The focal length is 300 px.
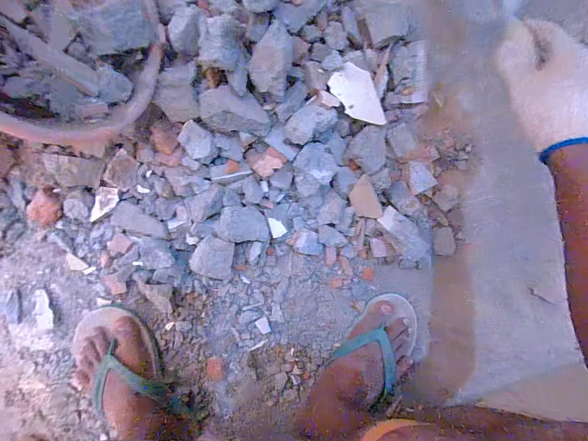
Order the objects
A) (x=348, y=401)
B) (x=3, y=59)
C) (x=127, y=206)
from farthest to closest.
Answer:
(x=348, y=401)
(x=127, y=206)
(x=3, y=59)

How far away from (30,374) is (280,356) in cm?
38.1

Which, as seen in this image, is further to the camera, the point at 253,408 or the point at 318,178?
the point at 253,408

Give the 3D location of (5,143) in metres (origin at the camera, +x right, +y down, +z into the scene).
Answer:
(-0.394, -0.105, 0.407)

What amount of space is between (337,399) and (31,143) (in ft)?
1.933

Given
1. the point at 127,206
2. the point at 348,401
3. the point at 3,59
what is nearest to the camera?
the point at 3,59

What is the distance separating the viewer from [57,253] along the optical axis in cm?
44.3

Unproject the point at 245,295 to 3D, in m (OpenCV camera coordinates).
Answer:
(-0.077, 0.121, 0.478)

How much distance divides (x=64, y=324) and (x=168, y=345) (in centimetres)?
15.8

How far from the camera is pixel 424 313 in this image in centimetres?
51.4

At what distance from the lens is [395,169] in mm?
461

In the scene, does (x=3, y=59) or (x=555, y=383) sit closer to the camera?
(x=3, y=59)

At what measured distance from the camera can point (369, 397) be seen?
0.468 meters

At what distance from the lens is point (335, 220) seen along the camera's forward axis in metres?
0.459

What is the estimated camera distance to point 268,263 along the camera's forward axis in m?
0.467

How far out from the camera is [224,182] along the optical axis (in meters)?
0.420

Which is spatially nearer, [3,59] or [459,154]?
[3,59]

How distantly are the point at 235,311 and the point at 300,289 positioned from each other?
112mm

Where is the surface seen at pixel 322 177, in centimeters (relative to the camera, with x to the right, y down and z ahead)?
(3.9, -5.8, 40.6)

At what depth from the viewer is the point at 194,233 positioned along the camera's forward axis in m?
0.432

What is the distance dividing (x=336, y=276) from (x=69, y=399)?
457 mm

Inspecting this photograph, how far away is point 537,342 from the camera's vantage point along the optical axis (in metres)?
0.493

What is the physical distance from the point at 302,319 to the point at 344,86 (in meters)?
0.360
